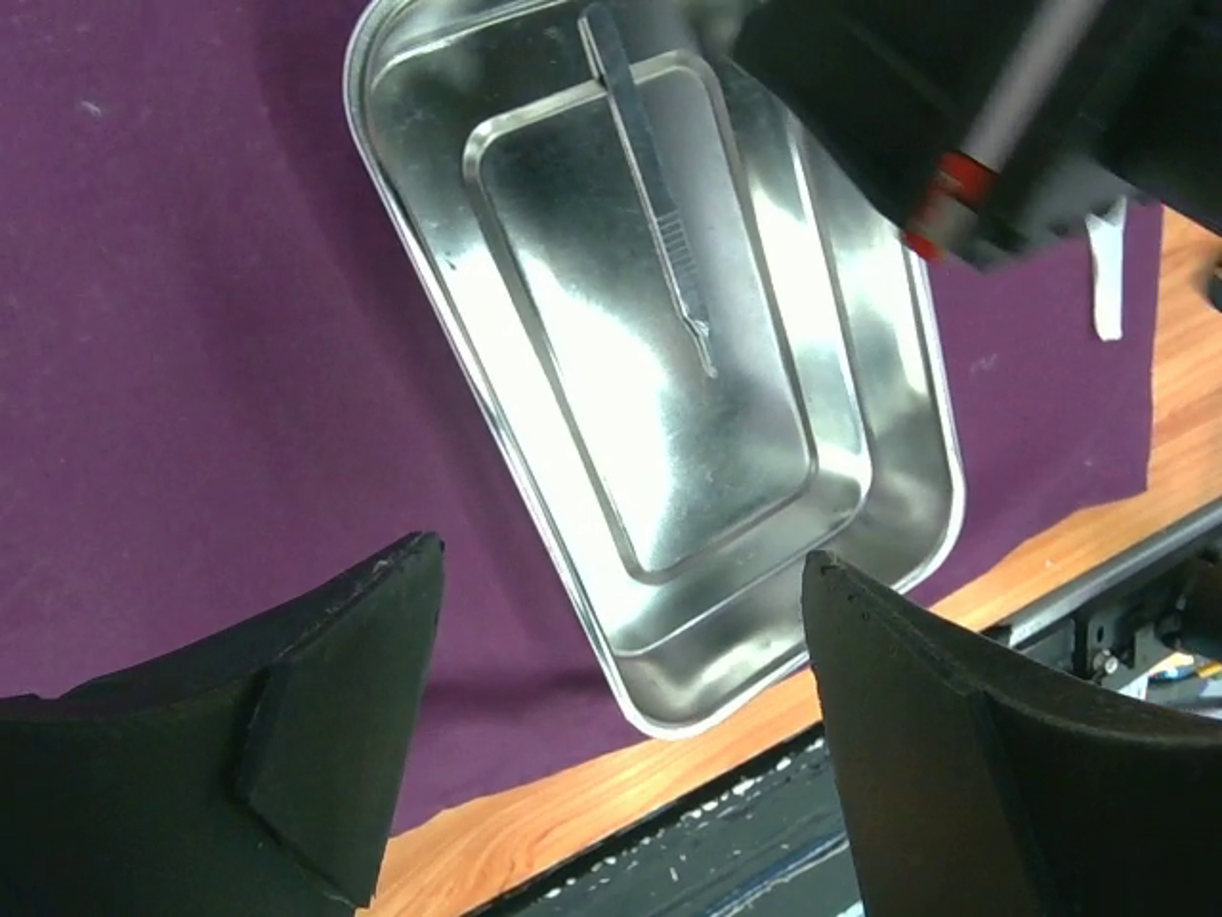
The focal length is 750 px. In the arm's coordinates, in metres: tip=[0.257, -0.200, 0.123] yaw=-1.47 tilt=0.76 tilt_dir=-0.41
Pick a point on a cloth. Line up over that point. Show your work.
Cloth: pixel (239, 405)
Spot straight below the gripper: (520, 479)
Error right in the picture: about -0.071 m
Error up in the picture: about 0.019 m
Picture right, in the arm's axes = (cos(yaw), sin(yaw)) = (cos(-1.47), sin(-1.47)) = (0.101, -0.995)
Picture up, in the arm's axes = (-sin(yaw), cos(yaw)) = (0.995, 0.101)
Move = error right * picture right + error up * picture up = -0.071 * (0.101, -0.995) + 0.019 * (0.995, 0.101) = (0.012, 0.073) m
Target = tip + move = (0.257, -0.200) + (0.012, 0.073) = (0.269, -0.127) m
Length of the move = sqrt(0.012^2 + 0.073^2) = 0.074 m
Lined up already (within 0.02 m)? 0.074 >= 0.02, so no
